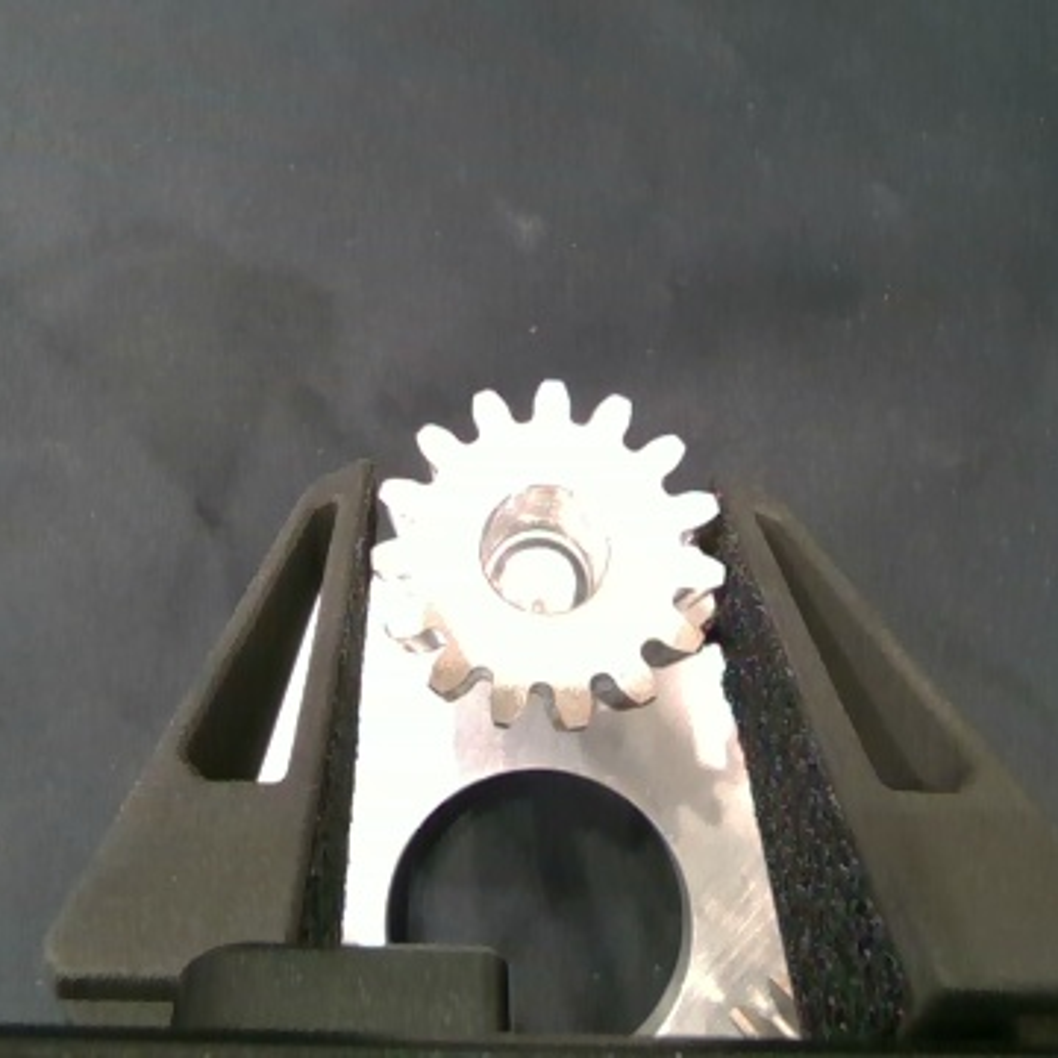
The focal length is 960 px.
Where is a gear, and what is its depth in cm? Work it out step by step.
Pixel: (553, 574)
Edges: (533, 411), (562, 728)
Apparent size = √((562 − 533)² + (728 − 411)²) = 318 px
True size ≈ 3.7 cm
Distance = focal length × true size ÷ apparent size = 960 × 3.7 ÷ 318 = 11.2 cm
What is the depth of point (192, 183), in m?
0.18
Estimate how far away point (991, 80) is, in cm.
18.9
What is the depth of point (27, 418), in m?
0.18
